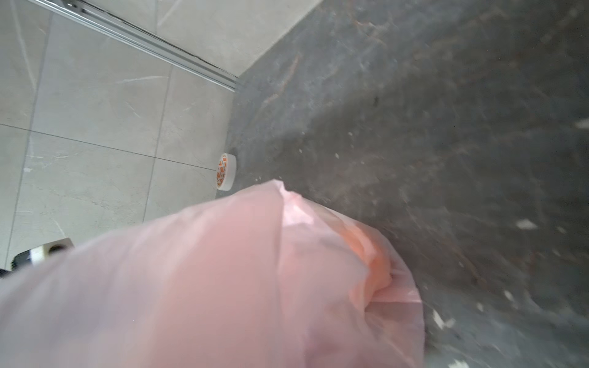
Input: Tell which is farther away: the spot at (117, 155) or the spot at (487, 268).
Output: spot at (117, 155)
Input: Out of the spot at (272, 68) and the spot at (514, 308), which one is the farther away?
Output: spot at (272, 68)
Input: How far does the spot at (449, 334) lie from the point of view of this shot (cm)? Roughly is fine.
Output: 13
